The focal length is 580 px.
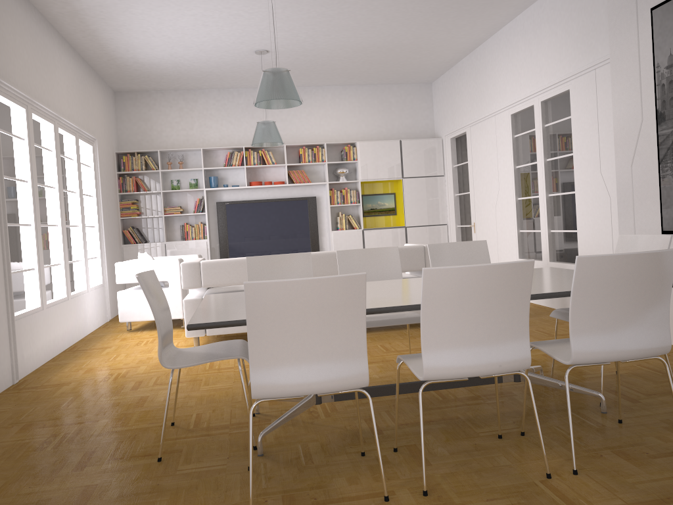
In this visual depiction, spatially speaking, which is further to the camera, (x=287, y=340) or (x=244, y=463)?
(x=244, y=463)

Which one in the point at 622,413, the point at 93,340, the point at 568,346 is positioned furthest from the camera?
the point at 93,340

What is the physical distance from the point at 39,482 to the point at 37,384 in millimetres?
2144

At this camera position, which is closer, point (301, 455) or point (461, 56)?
point (301, 455)

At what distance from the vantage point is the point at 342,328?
2.30 meters

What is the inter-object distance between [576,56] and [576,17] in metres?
0.38

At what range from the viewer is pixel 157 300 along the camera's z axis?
10.6ft

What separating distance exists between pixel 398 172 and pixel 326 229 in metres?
1.55

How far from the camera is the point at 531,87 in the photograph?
6.85 m

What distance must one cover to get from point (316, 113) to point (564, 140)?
474 cm

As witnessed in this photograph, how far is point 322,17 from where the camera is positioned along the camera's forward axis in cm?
669

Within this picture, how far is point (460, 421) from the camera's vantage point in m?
3.20

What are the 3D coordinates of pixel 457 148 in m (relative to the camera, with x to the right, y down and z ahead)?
(2.03, -1.54, 9.75)

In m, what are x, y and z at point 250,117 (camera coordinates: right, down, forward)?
(-1.46, -2.07, 9.81)

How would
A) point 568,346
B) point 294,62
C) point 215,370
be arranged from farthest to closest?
1. point 294,62
2. point 215,370
3. point 568,346

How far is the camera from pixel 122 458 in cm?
297

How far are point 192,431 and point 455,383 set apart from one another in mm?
1531

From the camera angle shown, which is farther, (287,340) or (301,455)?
(301,455)

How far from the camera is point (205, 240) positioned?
9368 mm

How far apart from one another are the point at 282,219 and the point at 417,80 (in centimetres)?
333

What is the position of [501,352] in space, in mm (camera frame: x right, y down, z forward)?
(685, 466, 2415)

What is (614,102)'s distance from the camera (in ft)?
16.8

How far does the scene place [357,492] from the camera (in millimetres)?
2426
